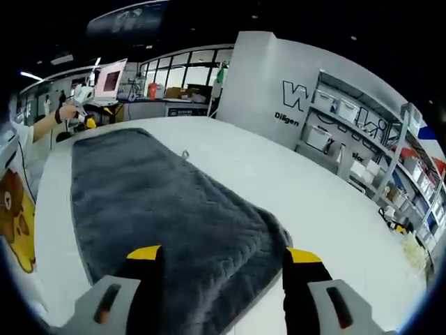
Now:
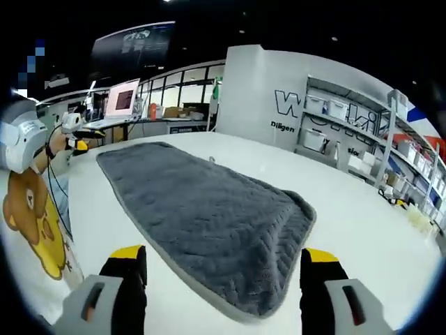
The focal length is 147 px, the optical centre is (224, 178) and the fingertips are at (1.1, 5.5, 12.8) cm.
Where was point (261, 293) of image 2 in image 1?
out of view
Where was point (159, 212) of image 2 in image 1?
[94, 229]
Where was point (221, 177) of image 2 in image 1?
[184, 183]
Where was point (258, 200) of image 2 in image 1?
[216, 224]
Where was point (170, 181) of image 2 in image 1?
[125, 183]
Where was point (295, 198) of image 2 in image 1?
[270, 224]
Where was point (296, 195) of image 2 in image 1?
[273, 220]
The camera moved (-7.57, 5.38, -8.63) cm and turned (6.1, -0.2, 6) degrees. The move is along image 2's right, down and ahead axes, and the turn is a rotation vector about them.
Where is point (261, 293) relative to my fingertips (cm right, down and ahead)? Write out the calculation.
Match in image 1: out of view, so can't triangulate
Depth by eye ≈ 12.1 cm
Right of the camera ≈ 4.1 cm
Down from the camera ≈ 12.6 cm
From the fingertips = (right, down, depth) − fingertips = (4.1, 12.6, 12.1) − (1.1, 5.5, 12.8) = (3.0, 7.1, -0.7) cm
Is that point where the fingertips would close? no
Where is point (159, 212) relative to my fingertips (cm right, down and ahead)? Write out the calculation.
Match in image 1: (94, 229)
Lens distortion: too large to triangulate
Depth by eye ≈ 22.7 cm
Right of the camera ≈ -11.0 cm
Down from the camera ≈ 5.7 cm
From the fingertips = (right, down, depth) − fingertips = (-11.0, 5.7, 22.7) − (1.1, 5.5, 12.8) = (-12.1, 0.2, 9.9) cm
Is that point where the fingertips would close? no
